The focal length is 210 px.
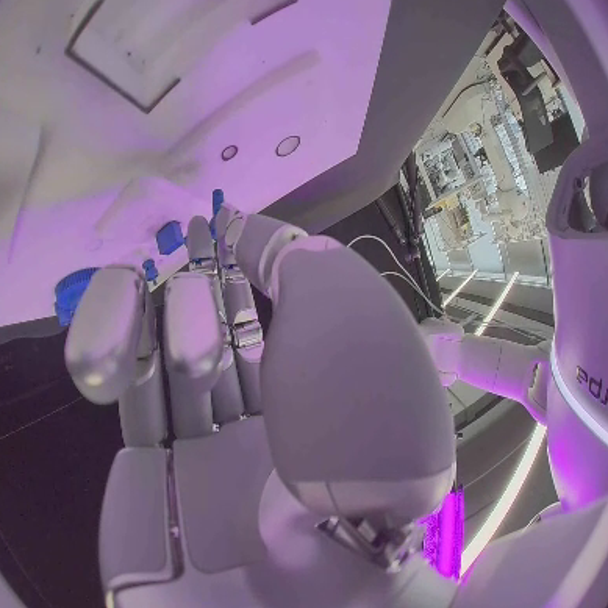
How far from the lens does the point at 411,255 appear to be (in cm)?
66.0

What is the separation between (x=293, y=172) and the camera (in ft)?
0.675

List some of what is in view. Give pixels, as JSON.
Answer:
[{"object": "board", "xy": [227, 8]}]

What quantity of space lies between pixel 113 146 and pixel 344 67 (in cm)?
14.3

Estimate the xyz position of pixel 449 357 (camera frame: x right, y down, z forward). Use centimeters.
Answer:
(31.5, 9.5, 39.6)

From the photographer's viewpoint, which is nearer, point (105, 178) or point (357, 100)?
point (105, 178)

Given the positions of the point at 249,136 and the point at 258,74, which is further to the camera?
the point at 249,136

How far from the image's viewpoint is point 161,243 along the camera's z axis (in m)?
0.152

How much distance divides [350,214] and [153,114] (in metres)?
0.634

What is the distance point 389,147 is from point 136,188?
1.073 feet

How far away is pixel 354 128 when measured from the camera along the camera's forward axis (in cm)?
18.3

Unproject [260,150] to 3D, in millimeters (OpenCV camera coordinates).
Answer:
(-32, -94, 142)

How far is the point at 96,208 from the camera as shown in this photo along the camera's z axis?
88 millimetres

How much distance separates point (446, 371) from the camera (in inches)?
15.80

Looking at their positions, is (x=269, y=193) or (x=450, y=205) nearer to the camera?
(x=269, y=193)

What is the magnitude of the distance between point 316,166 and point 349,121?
0.065 meters

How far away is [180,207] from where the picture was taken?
0.146 metres

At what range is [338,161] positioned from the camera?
241 millimetres
